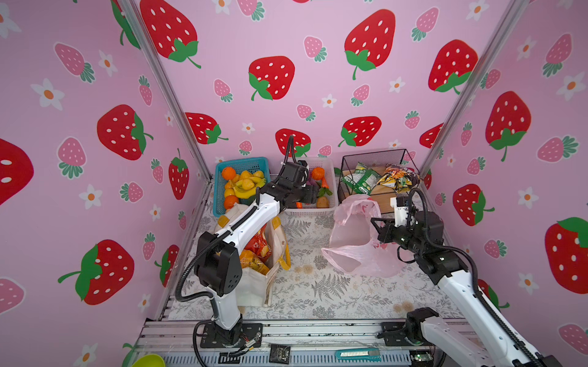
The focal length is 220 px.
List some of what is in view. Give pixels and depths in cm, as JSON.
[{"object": "green bowl at front edge", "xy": [149, 358], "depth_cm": 67.3}, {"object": "colourful snack packet", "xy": [401, 179], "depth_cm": 92.4}, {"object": "orange toy tangerine", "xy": [229, 173], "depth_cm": 114.9}, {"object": "orange toy pumpkin", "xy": [318, 173], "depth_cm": 117.0}]
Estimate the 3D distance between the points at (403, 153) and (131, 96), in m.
1.091
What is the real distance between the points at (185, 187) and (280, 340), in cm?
77.7
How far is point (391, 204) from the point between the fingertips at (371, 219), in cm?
10.3
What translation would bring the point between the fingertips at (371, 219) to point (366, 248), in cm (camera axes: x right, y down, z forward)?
-3.2, 8.8, -4.9
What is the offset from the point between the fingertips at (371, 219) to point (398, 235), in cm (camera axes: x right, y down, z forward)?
4.5, 3.5, -11.1
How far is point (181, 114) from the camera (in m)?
0.965
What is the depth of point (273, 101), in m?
0.959
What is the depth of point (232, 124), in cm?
104.8
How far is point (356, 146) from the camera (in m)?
1.142
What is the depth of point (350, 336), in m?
0.767
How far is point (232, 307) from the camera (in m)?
0.614
